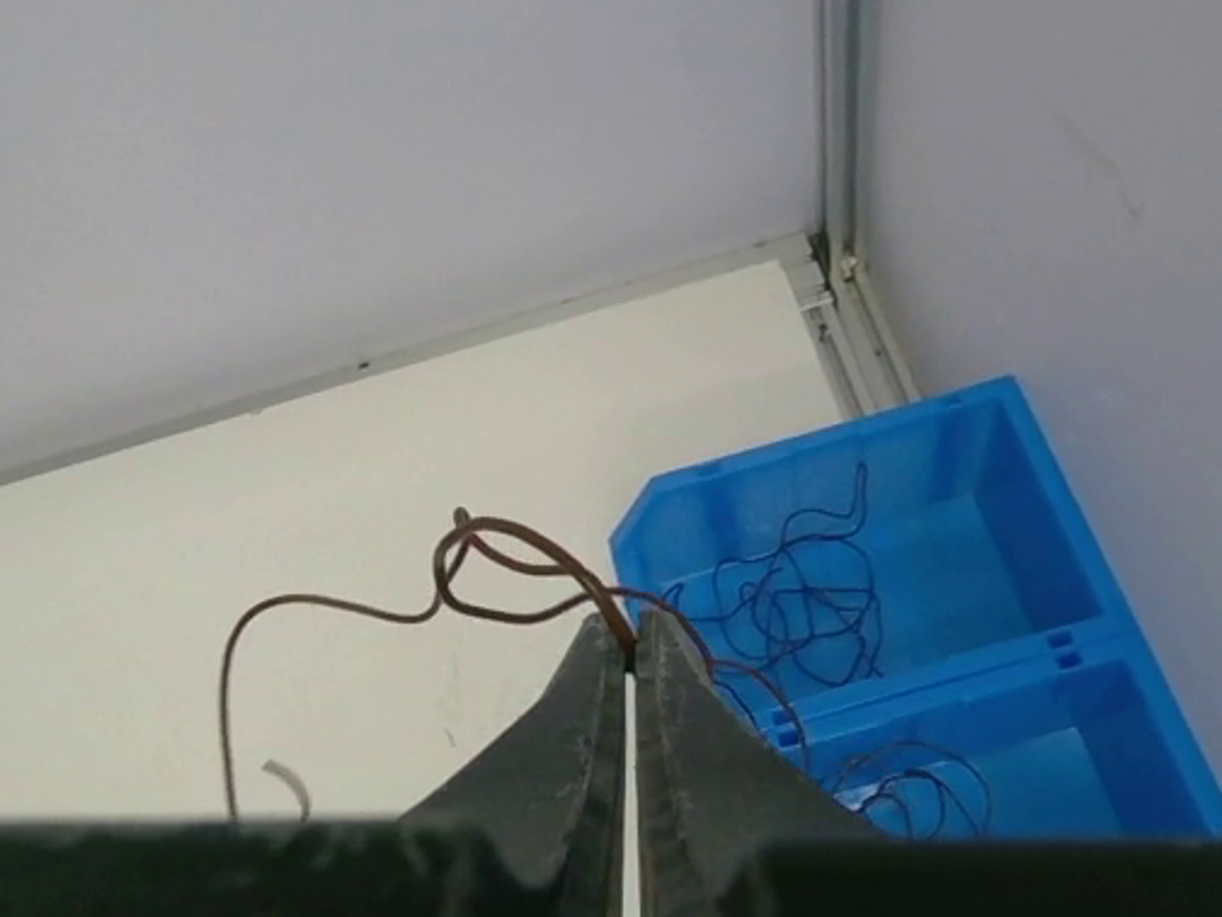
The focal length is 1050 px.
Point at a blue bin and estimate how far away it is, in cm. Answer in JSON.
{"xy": [1043, 748], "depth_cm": 57.2}
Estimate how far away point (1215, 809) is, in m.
0.442
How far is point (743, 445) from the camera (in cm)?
70.1
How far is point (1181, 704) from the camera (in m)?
0.462
